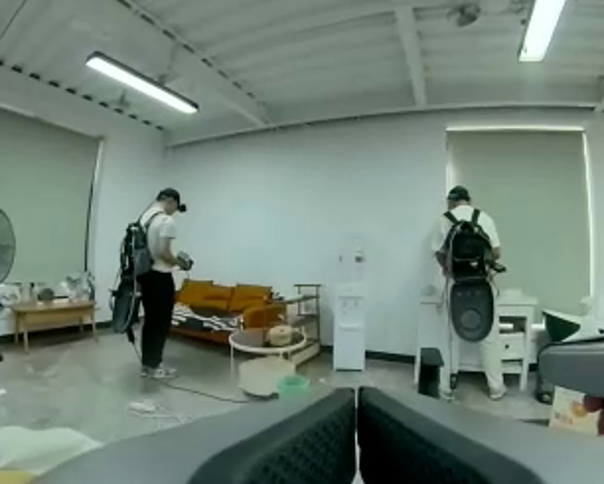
What distance separates the surface at (224, 238) from the camera? (Unit: feet) -> 14.1
Next: depth of the surface at (210, 190) minus depth of the surface at (565, 161). (Unit: feet) -> 6.3
Let me know the depth of the surface at (267, 66). (Unit: feet) -> 9.4
Depth of the surface at (518, 259) from the viewer? (Unit: feet) -> 9.0
Which has more distance from the camera: the surface at (283, 145) or the surface at (336, 18)? -> surface at (283, 145)
distance from the surface at (210, 190) to the surface at (565, 161)? (Unit: feet) -> 15.6
